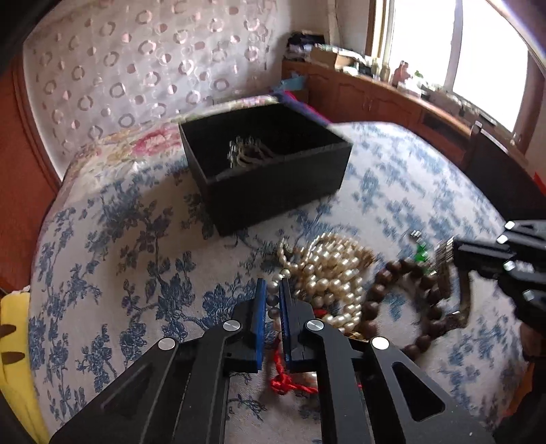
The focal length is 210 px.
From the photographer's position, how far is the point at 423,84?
0.948 meters

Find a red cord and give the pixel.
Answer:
[286, 379]

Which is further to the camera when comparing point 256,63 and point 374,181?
point 256,63

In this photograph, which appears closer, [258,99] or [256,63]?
[258,99]

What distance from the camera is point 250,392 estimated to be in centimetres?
9.7

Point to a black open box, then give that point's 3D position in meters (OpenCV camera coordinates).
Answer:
(266, 170), at (-0.004, -0.041, 0.136)

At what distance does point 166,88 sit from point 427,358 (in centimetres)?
212.0

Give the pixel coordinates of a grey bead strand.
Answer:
(273, 301)

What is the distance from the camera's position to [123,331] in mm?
112

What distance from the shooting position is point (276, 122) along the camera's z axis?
0.235 meters

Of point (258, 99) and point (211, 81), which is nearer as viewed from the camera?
point (258, 99)

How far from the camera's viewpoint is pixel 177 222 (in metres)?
0.176

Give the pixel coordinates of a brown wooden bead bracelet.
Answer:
(409, 301)

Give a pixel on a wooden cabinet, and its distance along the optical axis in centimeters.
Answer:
(375,95), 106.5 centimeters

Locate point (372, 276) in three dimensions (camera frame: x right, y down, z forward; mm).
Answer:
(77, 34, 147)

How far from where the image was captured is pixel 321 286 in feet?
0.417

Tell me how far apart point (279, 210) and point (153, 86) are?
1.949m

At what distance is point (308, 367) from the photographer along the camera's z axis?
0.066 meters

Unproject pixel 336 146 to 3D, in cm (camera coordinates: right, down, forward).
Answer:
(5.2, -7.0, 15.5)

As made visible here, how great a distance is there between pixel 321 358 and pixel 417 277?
13.1cm

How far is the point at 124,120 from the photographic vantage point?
132.5cm

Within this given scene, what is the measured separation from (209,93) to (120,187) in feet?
6.246
